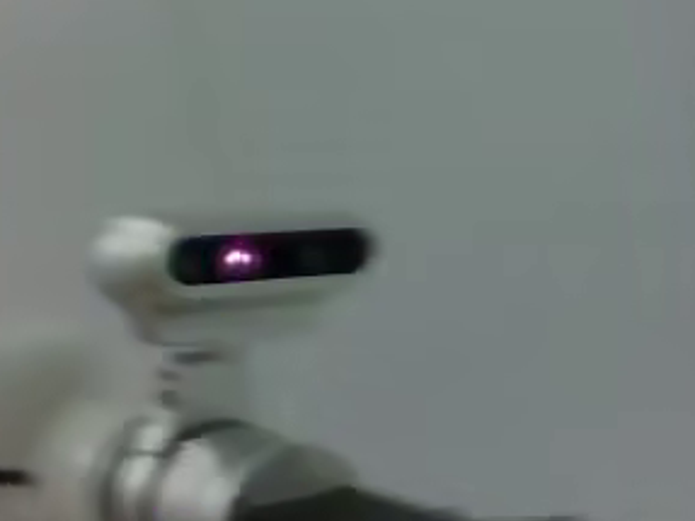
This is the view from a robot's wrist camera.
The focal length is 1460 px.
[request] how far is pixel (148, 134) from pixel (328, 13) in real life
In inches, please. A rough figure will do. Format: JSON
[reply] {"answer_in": 5}
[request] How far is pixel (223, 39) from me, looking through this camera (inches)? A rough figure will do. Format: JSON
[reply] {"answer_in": 31}
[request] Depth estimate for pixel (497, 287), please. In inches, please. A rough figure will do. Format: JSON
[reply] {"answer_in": 32}
